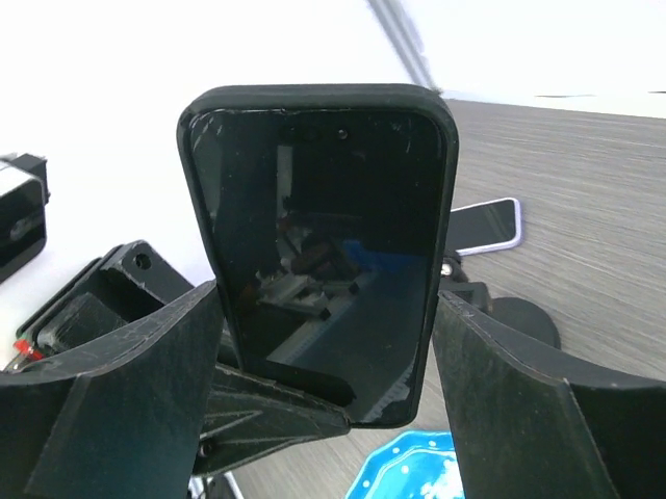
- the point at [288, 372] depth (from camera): 0.163 m
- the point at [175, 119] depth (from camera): 0.580 m
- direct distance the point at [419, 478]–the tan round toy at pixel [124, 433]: not visible
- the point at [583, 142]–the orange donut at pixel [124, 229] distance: not in frame
